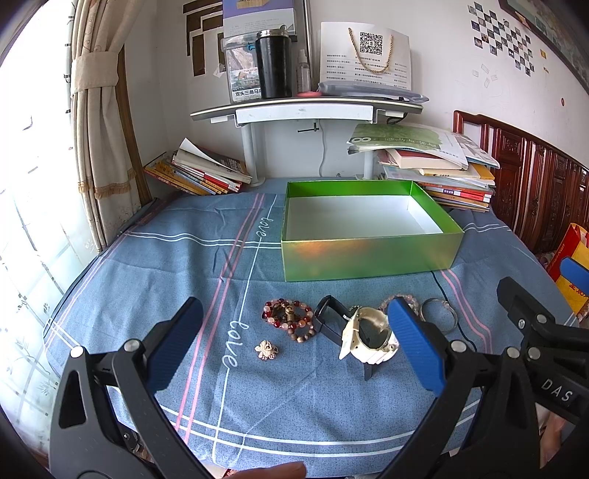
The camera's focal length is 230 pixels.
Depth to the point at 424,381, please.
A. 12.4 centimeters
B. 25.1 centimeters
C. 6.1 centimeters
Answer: C
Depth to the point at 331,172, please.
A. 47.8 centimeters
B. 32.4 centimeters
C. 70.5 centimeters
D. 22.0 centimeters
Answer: C
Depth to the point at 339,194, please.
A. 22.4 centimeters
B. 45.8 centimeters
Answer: B
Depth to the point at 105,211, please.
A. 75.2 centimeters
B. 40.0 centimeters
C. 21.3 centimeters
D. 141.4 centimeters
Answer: B
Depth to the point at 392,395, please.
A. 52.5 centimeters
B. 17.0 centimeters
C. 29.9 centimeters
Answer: B
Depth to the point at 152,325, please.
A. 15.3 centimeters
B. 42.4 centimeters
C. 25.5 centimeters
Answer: C
